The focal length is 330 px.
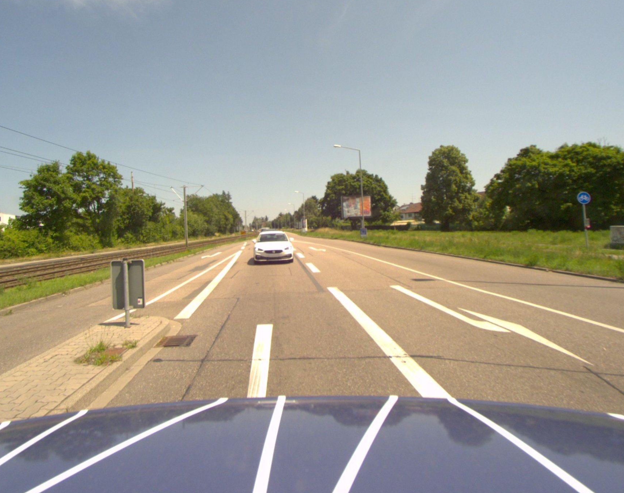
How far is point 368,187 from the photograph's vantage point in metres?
75.4

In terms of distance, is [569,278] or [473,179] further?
[473,179]

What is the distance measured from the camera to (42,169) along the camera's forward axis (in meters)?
28.2

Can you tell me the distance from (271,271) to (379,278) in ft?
13.9

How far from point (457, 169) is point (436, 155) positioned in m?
5.52

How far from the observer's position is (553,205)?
38538mm

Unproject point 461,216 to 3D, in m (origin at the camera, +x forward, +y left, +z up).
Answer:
(56.26, -23.92, 4.96)

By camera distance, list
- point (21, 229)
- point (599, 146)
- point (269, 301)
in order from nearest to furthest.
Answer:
point (269, 301)
point (21, 229)
point (599, 146)

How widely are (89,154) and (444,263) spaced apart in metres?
39.0

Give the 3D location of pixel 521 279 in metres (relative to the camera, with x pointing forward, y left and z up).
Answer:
(10.34, -6.02, -0.94)

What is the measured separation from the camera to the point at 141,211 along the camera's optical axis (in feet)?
146

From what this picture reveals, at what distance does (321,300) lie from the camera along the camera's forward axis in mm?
7611

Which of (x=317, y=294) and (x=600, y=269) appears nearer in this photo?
(x=317, y=294)

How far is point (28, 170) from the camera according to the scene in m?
27.1

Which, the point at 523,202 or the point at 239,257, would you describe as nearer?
the point at 239,257

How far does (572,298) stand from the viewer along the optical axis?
7.66 m

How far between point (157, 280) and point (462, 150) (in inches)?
2226

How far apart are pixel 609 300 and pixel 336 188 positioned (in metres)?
71.9

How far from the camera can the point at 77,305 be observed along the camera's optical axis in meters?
8.15

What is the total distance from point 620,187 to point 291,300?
42647 millimetres

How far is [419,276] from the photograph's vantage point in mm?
11063

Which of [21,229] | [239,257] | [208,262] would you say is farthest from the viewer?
[21,229]

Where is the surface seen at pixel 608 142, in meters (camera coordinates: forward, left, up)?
(47.17, -38.99, 13.91)
